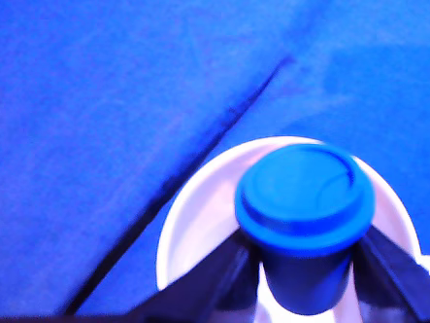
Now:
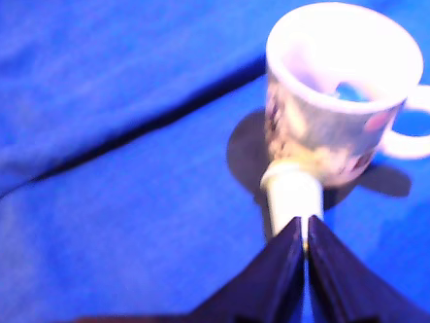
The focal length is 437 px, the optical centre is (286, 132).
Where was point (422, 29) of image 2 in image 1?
[365, 52]
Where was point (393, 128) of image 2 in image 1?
hidden
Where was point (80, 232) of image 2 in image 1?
out of view
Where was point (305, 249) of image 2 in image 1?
on the gripper
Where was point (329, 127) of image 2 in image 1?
out of view
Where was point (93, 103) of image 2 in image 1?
out of view
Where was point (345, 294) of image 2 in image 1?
on the gripper
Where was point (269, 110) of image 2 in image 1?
out of view
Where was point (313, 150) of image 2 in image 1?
out of view
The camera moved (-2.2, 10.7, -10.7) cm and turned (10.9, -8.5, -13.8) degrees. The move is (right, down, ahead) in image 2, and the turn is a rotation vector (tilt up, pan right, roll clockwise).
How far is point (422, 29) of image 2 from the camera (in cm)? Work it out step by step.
In image 1: (365, 52)
Lens distortion: small
Without the rotation = (365, 52) rotated by (-10.9, 8.5, 13.8) degrees = (440, 163)
Parallax in y = 163 - 29 = 134 px
Pixels from centre = 163 - 132 = 31 px
Depth = (focal length * move down - pixels from centre * move ahead) / parallax = (437 * 10.7 - 31 * (-10.7)) / 134 = (4675.9 - (-331.7)) / 134 = 5007.6 / 134 = 37.4 cm
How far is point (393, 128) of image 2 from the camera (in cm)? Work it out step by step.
In image 1: hidden, so can't triangulate
Estimated depth: about 30.4 cm
